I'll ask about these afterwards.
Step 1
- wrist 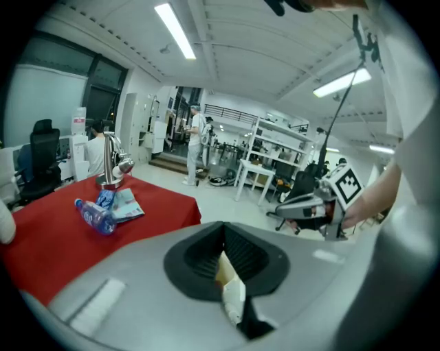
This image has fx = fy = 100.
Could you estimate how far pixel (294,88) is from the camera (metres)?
The depth is 1.66 m.

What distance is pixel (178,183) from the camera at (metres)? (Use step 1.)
That's 2.14 m.

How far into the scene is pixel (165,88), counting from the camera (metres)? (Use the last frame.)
Roughly 2.89 m.

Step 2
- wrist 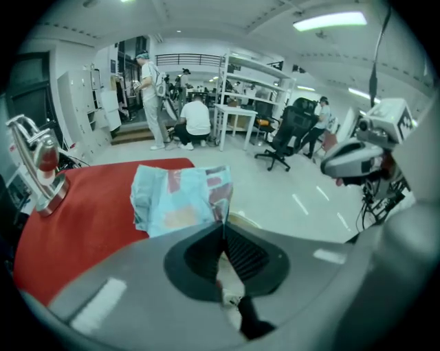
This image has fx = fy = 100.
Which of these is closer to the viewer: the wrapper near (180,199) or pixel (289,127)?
I'd say the wrapper near (180,199).

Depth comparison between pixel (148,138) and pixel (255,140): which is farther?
Pixel (255,140) sits farther back.

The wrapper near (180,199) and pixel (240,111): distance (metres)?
approx 1.73 m

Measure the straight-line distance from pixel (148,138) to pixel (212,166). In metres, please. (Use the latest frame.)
Best guess: 1.74 m.

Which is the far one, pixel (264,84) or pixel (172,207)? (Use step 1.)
pixel (264,84)

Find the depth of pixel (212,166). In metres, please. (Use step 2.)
Looks like 1.54 m.

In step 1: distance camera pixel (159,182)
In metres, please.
Estimated at 1.95 m.

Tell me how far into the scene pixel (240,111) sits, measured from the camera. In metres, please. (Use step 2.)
Approximately 1.51 m.

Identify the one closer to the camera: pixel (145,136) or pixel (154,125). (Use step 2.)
It's pixel (154,125).

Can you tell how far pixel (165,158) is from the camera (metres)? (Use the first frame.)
3.00 m, roughly.

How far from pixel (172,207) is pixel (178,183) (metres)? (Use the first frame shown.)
The distance is about 1.92 m.

